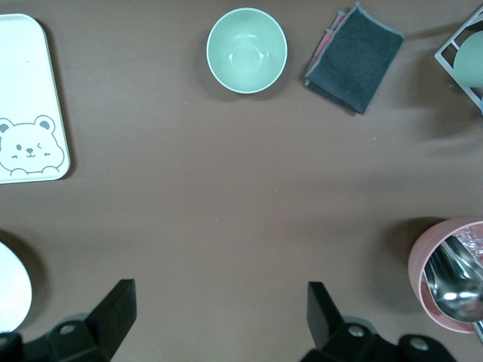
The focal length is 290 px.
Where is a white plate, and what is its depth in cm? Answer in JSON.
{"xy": [34, 154], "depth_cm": 50.9}
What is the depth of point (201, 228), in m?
0.542
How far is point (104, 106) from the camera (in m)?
0.497
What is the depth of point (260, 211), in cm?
53.7
